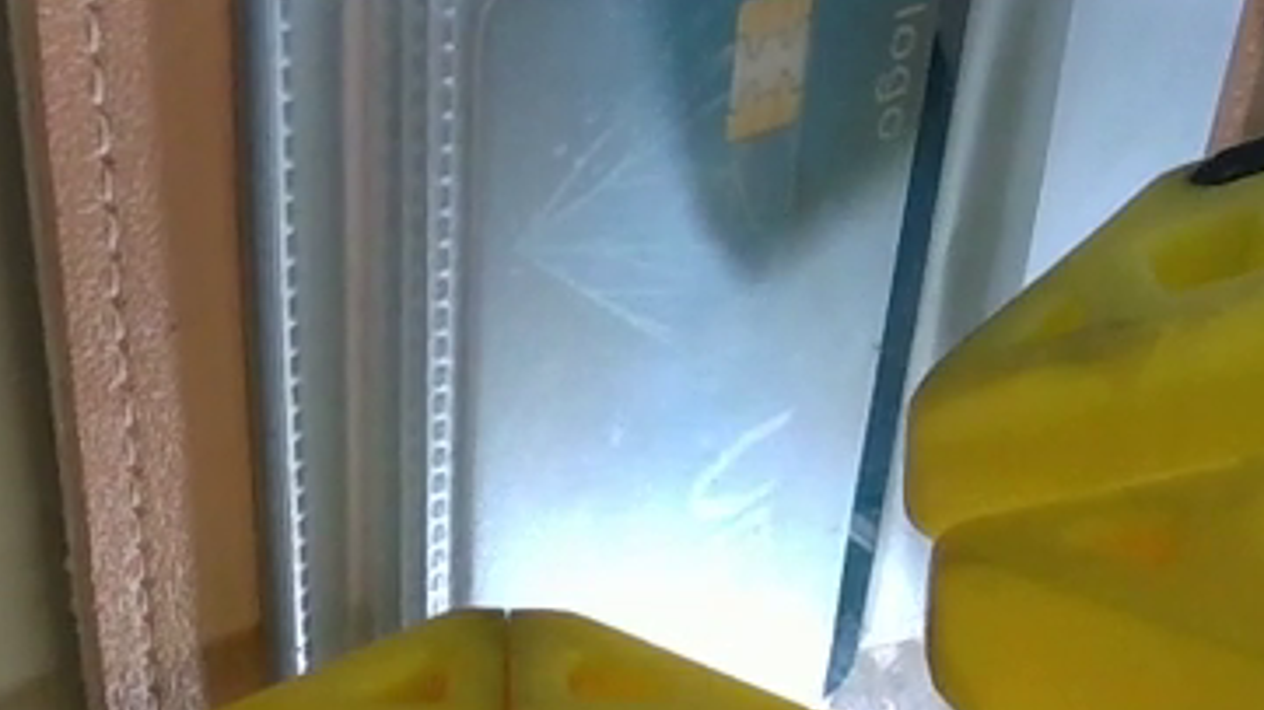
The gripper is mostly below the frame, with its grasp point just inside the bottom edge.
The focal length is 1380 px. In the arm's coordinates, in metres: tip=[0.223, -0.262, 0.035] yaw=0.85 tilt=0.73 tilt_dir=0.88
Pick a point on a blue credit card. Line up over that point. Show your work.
Blue credit card: pixel (698, 110)
Spot straight below the gripper: (446, 630)
Offset right in the picture ≈ 0.022 m
Offset up in the picture ≈ 0.034 m
Picture right, in the arm's axes = (cos(yaw), sin(yaw)) = (cos(0.85), sin(0.85)) = (0.660, 0.751)
Picture up, in the arm's axes = (-sin(yaw), cos(yaw)) = (-0.751, 0.660)
Move = offset right × picture right + offset up × picture up = 0.022 × (0.660, 0.751) + 0.034 × (-0.751, 0.660) = (-0.011, 0.039) m
Goal = tip + move = (0.223, -0.262) + (-0.011, 0.039) = (0.212, -0.223) m
Distance to move = √((-0.011)² + 0.039²) = 0.041 m
Lined up before moving (within 0.02 m)? 0.041 ≥ 0.02, so no
